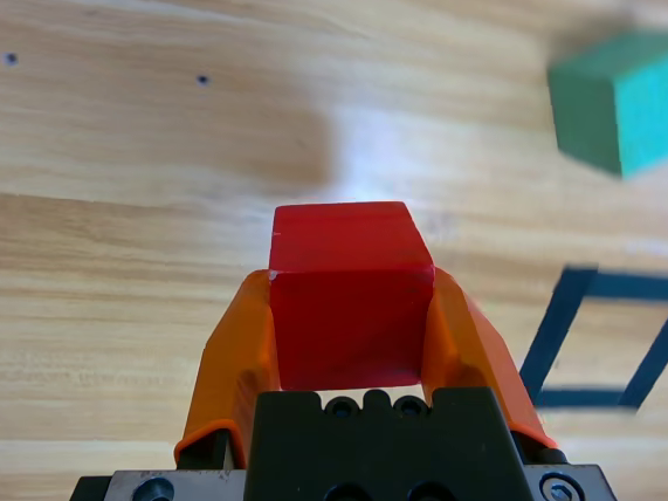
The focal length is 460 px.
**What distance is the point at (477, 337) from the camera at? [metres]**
0.102 m

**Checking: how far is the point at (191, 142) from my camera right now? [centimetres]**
18.5 cm

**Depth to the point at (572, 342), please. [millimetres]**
271 mm

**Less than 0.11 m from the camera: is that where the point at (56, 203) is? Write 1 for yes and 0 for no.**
0

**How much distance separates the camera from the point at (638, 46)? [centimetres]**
18.1 cm

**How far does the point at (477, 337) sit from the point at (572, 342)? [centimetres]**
20.3 cm

